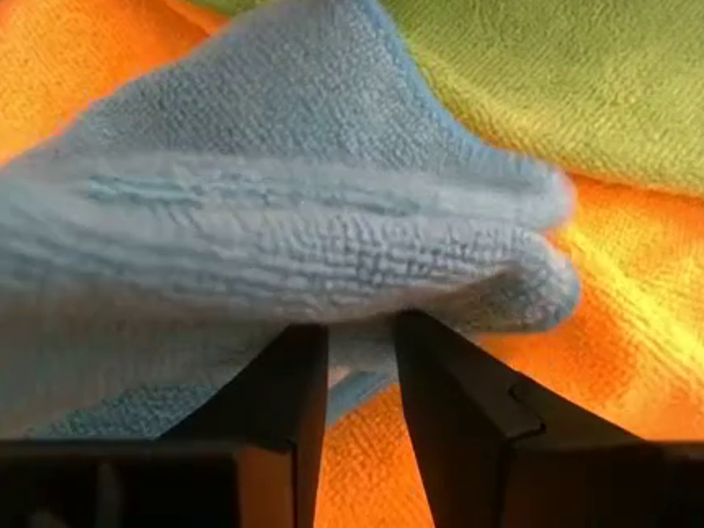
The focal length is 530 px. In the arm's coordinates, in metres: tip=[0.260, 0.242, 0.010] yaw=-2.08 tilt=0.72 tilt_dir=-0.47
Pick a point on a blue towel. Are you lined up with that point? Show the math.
Blue towel: at (348, 314)
Spot straight below the gripper: (369, 327)
Error right in the picture ≈ -0.004 m
Error up in the picture ≈ 0.000 m
Picture right, in the arm's axes = (cos(yaw), sin(yaw)) = (cos(-2.08), sin(-2.08)) = (-0.487, -0.873)
Picture up, in the arm's axes = (-sin(yaw), cos(yaw)) = (0.873, -0.487)
Move = error right × picture right + error up × picture up = -0.004 × (-0.487, -0.873) + 0.000 × (0.873, -0.487) = (0.002, 0.003) m
New position = tip + move = (0.260, 0.242) + (0.002, 0.003) = (0.262, 0.245) m
Length of the move = √(0.002² + 0.003²) = 0.004 m
Lined up (within 0.02 m)? 0.004 < 0.02, so yes
